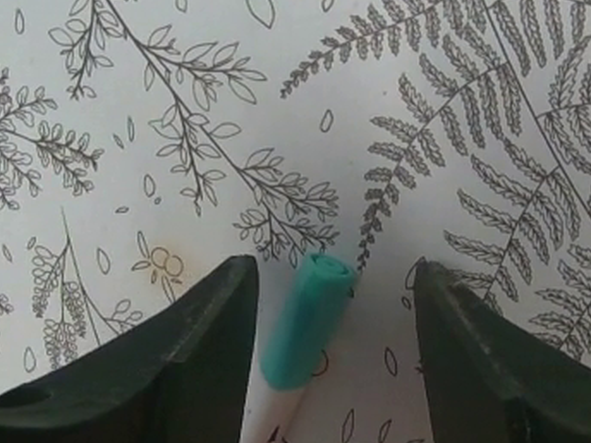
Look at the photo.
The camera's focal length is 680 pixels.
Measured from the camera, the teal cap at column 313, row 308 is 15.4 centimetres away.
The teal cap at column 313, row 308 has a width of 1.2 centimetres.
